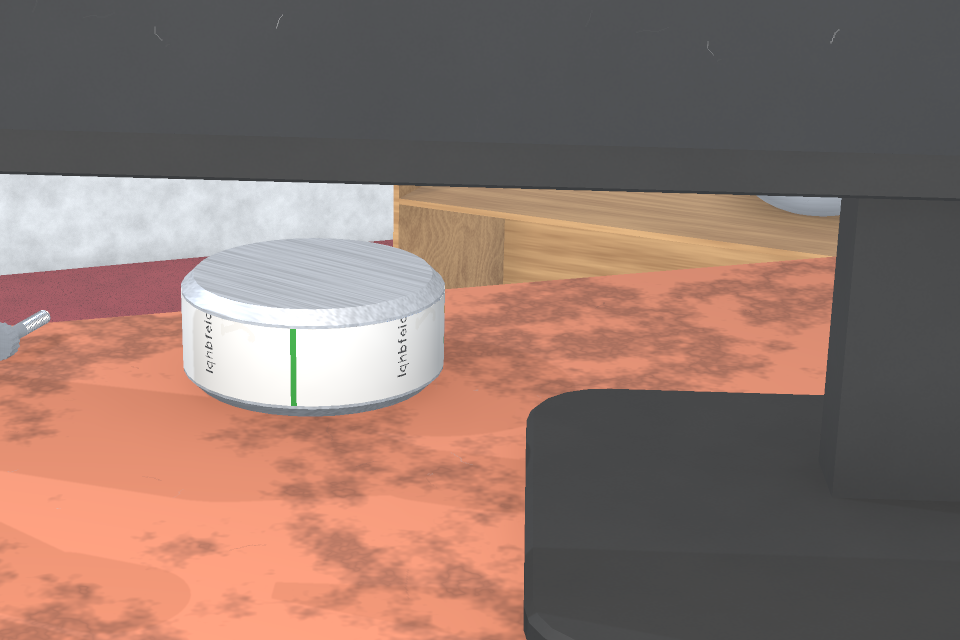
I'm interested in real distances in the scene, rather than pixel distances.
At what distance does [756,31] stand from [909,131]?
0.046 meters

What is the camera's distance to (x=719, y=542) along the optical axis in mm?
470

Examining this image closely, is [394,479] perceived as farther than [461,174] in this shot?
Yes

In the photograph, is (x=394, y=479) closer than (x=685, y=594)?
No

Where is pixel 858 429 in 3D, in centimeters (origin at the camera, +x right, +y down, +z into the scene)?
(10.1, 2.9, 49.2)

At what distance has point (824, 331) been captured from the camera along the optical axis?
66.0 cm

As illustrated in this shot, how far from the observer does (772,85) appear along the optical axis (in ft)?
1.485

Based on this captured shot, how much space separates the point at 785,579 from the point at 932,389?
0.240 ft

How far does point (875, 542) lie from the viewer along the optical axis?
0.472 meters

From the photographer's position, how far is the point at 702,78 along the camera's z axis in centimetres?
45.3

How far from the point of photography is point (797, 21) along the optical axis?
0.447m

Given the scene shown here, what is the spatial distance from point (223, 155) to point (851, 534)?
0.614 feet

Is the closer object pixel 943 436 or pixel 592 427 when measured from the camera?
pixel 943 436

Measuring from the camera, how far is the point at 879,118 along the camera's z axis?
45.5 centimetres

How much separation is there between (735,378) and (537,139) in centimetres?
18.1

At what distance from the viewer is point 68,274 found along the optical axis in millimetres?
3738

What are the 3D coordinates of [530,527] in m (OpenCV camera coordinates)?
(0.013, 0.054, 0.478)

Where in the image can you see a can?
(313, 326)
